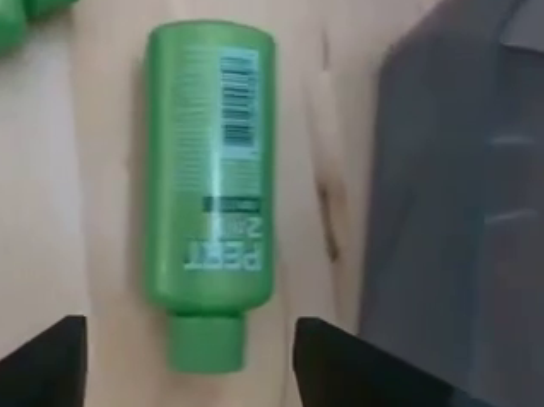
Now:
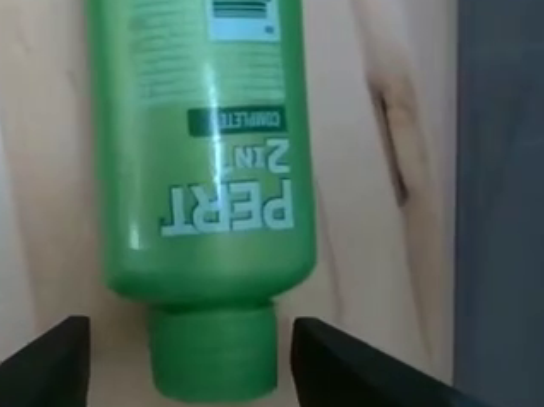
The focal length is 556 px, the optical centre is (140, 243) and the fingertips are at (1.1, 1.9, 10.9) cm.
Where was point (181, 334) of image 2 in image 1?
[185, 329]
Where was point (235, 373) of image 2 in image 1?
[217, 356]
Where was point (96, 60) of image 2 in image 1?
[149, 160]
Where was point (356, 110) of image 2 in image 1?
[307, 199]
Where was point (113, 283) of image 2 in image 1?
[149, 294]
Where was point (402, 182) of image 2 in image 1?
[334, 246]
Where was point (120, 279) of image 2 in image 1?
[153, 292]
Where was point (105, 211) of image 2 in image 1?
[146, 251]
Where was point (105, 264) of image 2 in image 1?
[144, 282]
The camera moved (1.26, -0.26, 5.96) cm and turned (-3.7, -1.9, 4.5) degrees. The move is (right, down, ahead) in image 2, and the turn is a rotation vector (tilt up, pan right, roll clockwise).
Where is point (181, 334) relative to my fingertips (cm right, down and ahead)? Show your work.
Same point in image 1: (185, 329)
Lens distortion: small
Corrected for the turn = (185, 329) rotated by (3.7, 1.9, -4.5) degrees = (208, 288)
Shift in y = 288 - 334 = -46 px
Pixels from centre = 288 - 243 = 45 px
Depth = (focal length · move down - pixels from centre · move ahead) / shift = (556 · (-0.26) - 45 · 5.96) / (-46) = (-144.56 - 268.2) / (-46) = -412.76 / (-46) = 9.0 cm
Right of the camera = (x - centre x) · depth / focal length = (181 - 140) · 9.0 / 556 = 0.7 cm
Down from the camera = (y - centre y) · depth / focal length = (334 - 243) · 9.0 / 556 = 1.5 cm
From the fingertips = (right, down, depth) - fingertips = (0.7, 1.5, 9.0) - (1.1, 1.9, 10.9) = (-0.4, -0.4, -1.9) cm
Would the fingertips close on that exact spot? maybe
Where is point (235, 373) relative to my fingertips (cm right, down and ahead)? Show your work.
Same point in image 1: (217, 356)
Lens distortion: small
Corrected for the turn = (217, 356) rotated by (3.7, 1.9, -4.5) degrees = (242, 313)
Shift in y = 313 - 373 = -60 px
Pixels from centre = 313 - 243 = 70 px
Depth = (focal length · move down - pixels from centre · move ahead) / shift = (556 · (-0.26) - 70 · 5.96) / (-60) = (-144.56 - 417.2) / (-60) = -561.76 / (-60) = 9.4 cm
Right of the camera = (x - centre x) · depth / focal length = (235 - 140) · 9.4 / 556 = 1.6 cm
Down from the camera = (y - centre y) · depth / focal length = (373 - 243) · 9.4 / 556 = 2.2 cm
From the fingertips = (right, down, depth) - fingertips = (1.6, 2.2, 9.4) - (1.1, 1.9, 10.9) = (0.5, 0.3, -1.5) cm
Would the fingertips close on that exact spot? yes
